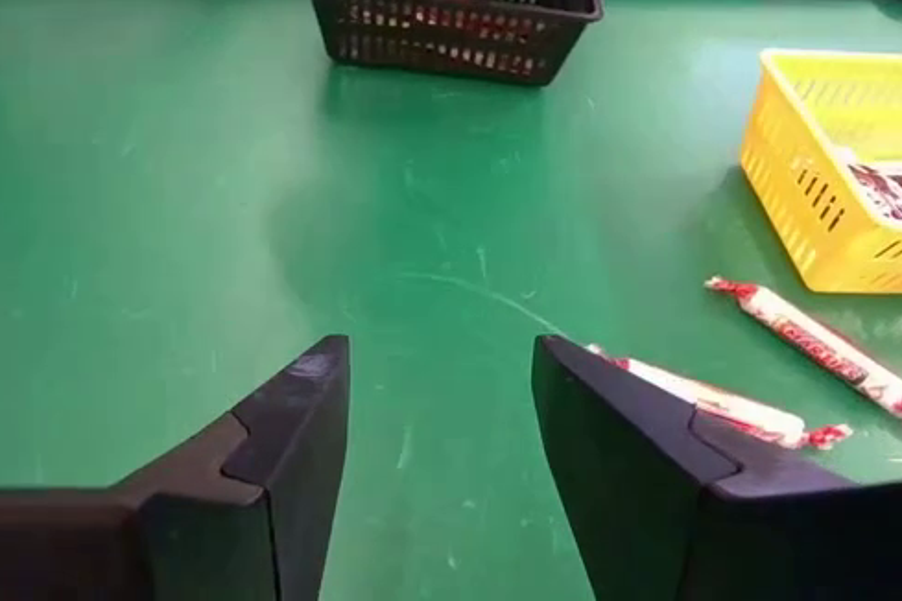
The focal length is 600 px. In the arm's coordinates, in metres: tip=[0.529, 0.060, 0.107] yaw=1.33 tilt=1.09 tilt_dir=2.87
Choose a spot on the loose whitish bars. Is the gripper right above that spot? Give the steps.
Loose whitish bars: pixel (818, 347)
Going straight down, the gripper lands at: (419, 556)
Offset right in the image ~ 0.159 m
Offset up in the image ~ 0.075 m
Image right, in the arm's axes = (cos(yaw), sin(yaw)) = (cos(1.33), sin(1.33)) = (0.238, 0.971)
Image up, in the arm's axes = (-sin(yaw), cos(yaw)) = (-0.971, 0.238)
Move = offset right * image right + offset up * image up = 0.159 * (0.238, 0.971) + 0.075 * (-0.971, 0.238) = (-0.035, 0.172) m
Goal = tip + move = (0.529, 0.060) + (-0.035, 0.172) = (0.494, 0.232) m
Distance to move = sqrt((-0.035)**2 + 0.172**2) = 0.176 m
Lined up (within 0.02 m)? 0.176 >= 0.02, so no
